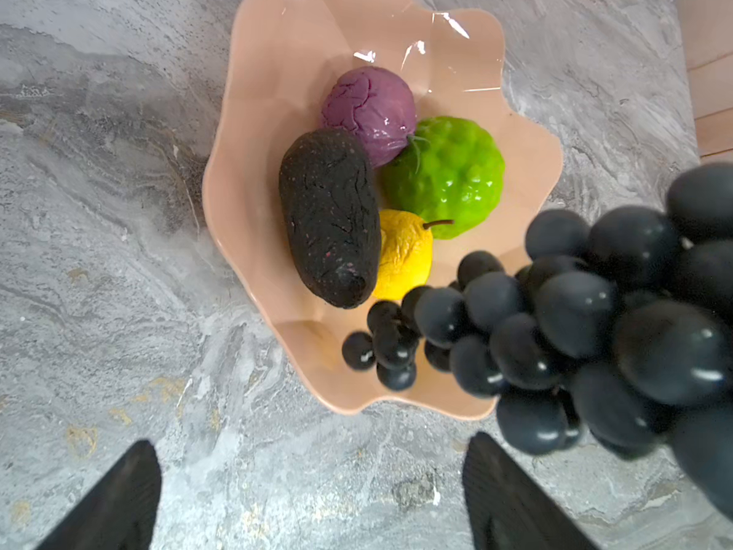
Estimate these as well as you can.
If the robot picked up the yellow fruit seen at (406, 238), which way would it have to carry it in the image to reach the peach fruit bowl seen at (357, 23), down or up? up
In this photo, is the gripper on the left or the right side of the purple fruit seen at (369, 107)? left
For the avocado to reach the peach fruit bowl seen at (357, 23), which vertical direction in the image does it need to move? up
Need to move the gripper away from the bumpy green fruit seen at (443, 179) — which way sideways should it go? left
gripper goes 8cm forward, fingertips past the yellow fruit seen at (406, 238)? No.
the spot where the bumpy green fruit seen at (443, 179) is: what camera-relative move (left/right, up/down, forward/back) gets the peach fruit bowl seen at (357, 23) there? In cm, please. right: 4.7, then down: 9.5, then back: 2.2
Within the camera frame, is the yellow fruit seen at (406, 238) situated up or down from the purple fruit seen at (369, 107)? down
